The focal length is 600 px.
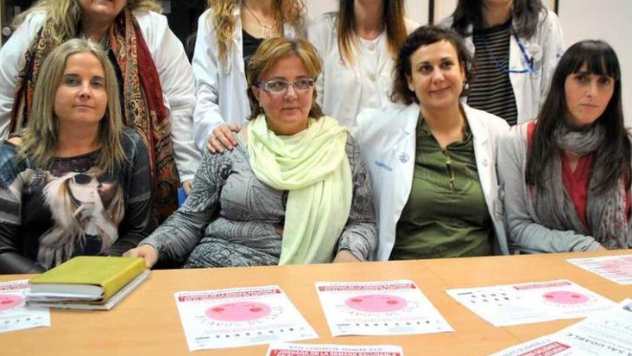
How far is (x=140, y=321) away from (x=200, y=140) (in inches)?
48.5

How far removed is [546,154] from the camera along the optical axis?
6.79ft

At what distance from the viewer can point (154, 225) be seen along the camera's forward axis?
226 cm

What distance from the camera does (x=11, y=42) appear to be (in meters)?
2.37

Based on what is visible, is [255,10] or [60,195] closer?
[60,195]

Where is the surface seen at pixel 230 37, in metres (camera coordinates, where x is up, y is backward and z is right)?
(0.58, -2.48, -0.35)

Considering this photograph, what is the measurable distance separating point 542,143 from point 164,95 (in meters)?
1.50

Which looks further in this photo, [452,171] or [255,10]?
[255,10]

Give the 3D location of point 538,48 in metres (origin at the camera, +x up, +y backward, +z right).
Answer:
(0.54, -2.49, 0.94)

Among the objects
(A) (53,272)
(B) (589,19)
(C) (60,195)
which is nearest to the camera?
(A) (53,272)

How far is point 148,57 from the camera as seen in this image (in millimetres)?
2406

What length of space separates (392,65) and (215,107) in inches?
29.8

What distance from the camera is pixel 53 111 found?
6.49 ft

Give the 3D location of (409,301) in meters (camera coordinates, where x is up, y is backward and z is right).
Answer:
(-0.29, -1.40, 0.22)

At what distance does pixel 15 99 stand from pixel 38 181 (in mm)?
570

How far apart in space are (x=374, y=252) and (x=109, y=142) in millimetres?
969

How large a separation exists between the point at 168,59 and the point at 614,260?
6.01ft

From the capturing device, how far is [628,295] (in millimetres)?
1457

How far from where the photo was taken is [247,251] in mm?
1941

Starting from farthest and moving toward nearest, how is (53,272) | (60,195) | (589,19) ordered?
(589,19), (60,195), (53,272)

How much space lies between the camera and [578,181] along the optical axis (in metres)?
2.07

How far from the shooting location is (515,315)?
1.33 metres

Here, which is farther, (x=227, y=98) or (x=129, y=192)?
(x=227, y=98)
